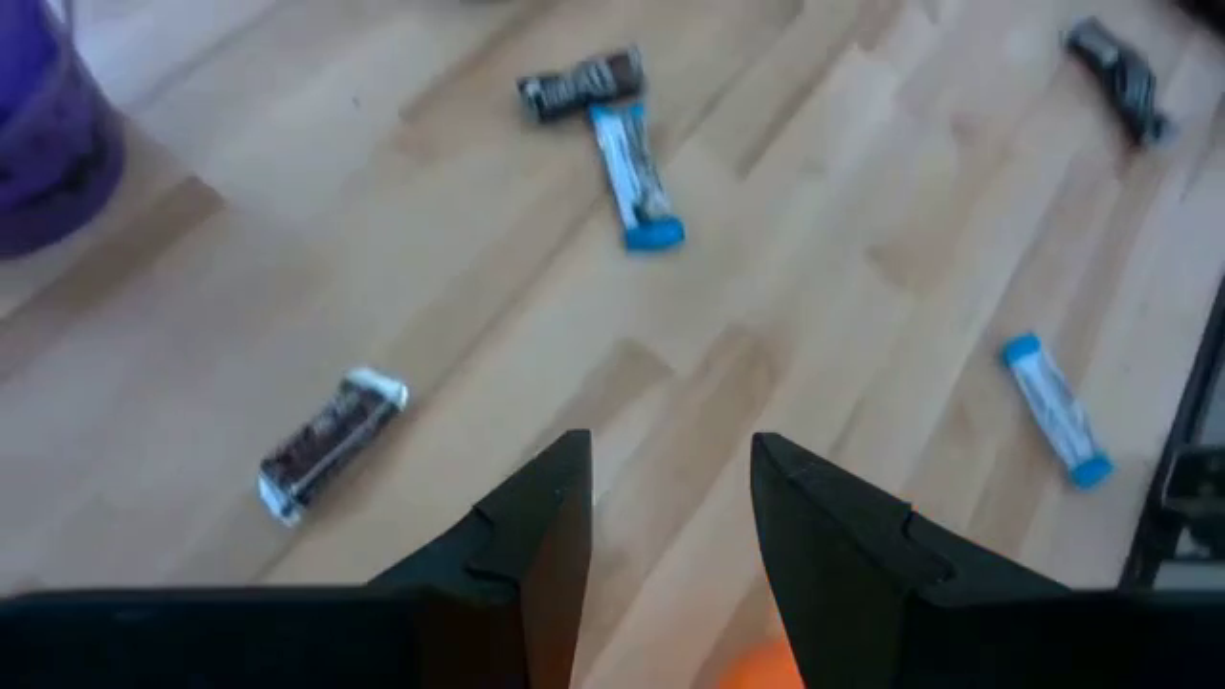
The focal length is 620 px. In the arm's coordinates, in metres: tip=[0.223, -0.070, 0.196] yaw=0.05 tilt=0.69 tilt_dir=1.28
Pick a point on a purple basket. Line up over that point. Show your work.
Purple basket: pixel (62, 133)
Spot straight below the gripper: (529, 509)
Gap right in the picture ≈ -0.200 m
Gap up in the picture ≈ 0.143 m
Picture right, in the arm's axes = (cos(yaw), sin(yaw)) = (cos(0.05), sin(0.05)) = (0.999, 0.050)
Picture up, in the arm's axes = (-sin(yaw), cos(yaw)) = (-0.050, 0.999)
Move = gap right · picture right + gap up · picture up = -0.200 · (0.999, 0.050) + 0.143 · (-0.050, 0.999) = (-0.207, 0.133) m
Goal = tip + move = (0.223, -0.070) + (-0.207, 0.133) = (0.016, 0.063) m
Distance to move = √((-0.207)² + 0.133²) = 0.246 m
Lined up to begin with (within 0.02 m)? 0.246 ≥ 0.02, so no
